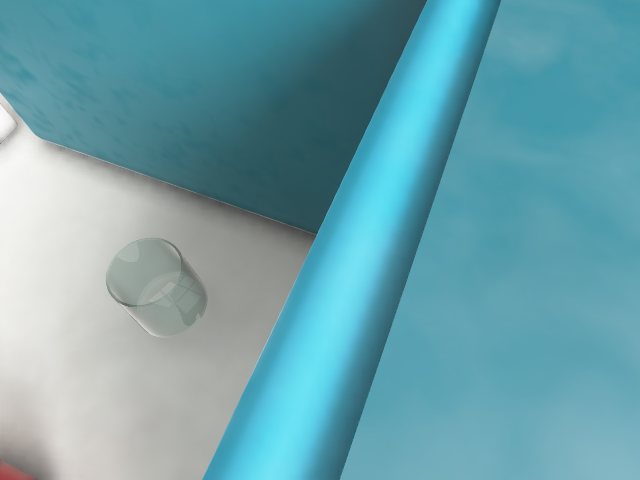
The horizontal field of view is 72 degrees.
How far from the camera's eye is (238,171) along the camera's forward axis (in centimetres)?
63.8

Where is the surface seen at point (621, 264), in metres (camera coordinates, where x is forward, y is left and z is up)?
(0.140, -0.096, -0.008)

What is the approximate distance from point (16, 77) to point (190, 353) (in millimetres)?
490

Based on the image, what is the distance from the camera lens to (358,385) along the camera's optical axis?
0.13m

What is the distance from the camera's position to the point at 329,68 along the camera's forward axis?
1.365 ft

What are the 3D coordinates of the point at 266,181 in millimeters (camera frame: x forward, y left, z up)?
(632, 77, 84)

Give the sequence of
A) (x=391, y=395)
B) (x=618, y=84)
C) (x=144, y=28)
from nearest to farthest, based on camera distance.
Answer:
1. (x=391, y=395)
2. (x=618, y=84)
3. (x=144, y=28)

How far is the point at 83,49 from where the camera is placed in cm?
53.9

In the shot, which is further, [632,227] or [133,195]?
[133,195]

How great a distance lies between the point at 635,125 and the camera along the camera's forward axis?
0.553ft

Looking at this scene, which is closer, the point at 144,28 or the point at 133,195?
the point at 144,28

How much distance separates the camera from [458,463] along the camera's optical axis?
113mm

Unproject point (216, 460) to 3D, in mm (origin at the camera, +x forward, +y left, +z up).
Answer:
(131, 31, -66)

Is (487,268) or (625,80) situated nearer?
(487,268)

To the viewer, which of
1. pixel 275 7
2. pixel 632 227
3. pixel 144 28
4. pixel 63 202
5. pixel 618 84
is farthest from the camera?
pixel 63 202

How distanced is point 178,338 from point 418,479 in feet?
1.95

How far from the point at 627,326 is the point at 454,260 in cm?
5.3

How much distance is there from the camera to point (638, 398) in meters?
0.12

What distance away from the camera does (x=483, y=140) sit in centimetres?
16.6

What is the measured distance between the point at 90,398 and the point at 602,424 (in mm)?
654

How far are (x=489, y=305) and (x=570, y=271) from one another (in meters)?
0.03

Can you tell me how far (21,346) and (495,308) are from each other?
0.72 metres

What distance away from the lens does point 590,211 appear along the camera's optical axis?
0.15 m
